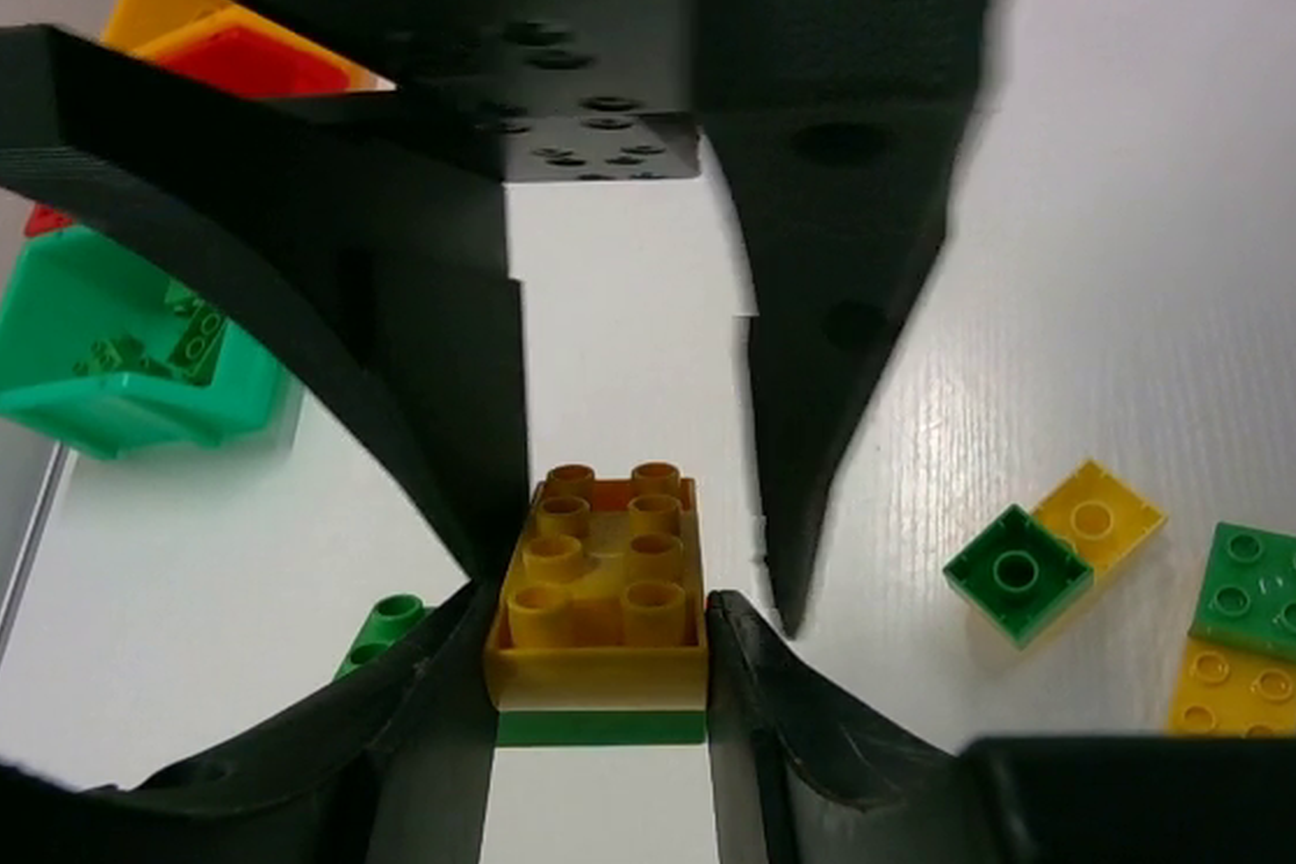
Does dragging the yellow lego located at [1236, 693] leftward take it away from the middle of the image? no
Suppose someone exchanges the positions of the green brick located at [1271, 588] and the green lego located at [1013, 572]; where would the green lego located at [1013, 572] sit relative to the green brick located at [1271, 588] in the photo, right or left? right
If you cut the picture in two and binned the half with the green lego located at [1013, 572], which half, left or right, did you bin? right
